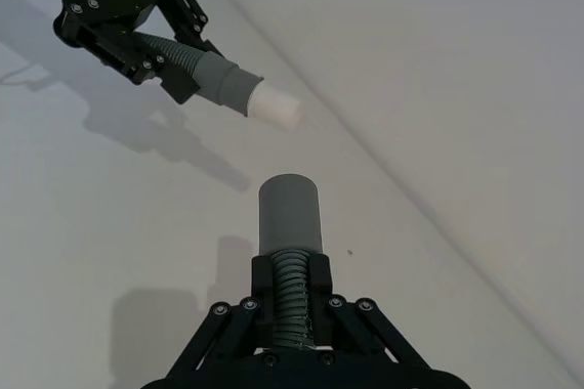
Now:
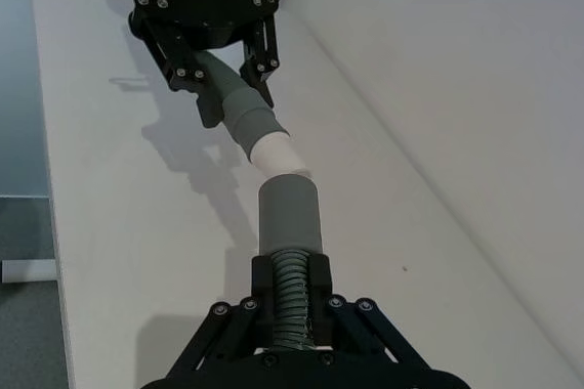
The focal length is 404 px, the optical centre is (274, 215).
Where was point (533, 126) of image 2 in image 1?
[463, 69]
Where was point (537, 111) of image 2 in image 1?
[466, 52]
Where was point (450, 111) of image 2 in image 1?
[375, 60]
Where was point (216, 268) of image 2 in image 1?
[116, 290]
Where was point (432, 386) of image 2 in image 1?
on the gripper
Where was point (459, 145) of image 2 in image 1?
[389, 98]
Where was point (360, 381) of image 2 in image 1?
on the gripper
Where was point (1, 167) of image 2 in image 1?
out of view
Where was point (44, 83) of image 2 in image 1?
out of view
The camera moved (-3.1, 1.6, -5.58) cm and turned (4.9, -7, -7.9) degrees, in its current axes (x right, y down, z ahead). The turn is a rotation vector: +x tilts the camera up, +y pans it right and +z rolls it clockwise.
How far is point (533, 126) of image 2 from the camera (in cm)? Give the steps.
Same point in image 1: (463, 69)
Lens distortion: small
Without the rotation = (463, 69) rotated by (-4.9, 7, 7.9) degrees = (539, 130)
Disparity in x = 539 − 533 = 6 px, too small to triangulate
Depth ≈ 45.4 cm
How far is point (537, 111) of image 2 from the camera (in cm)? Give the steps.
Same point in image 1: (466, 52)
Lens distortion: small
Without the rotation = (466, 52) rotated by (-4.9, 7, 7.9) degrees = (544, 113)
Disparity in x = 544 − 537 = 7 px, too small to triangulate
Depth ≈ 44.8 cm
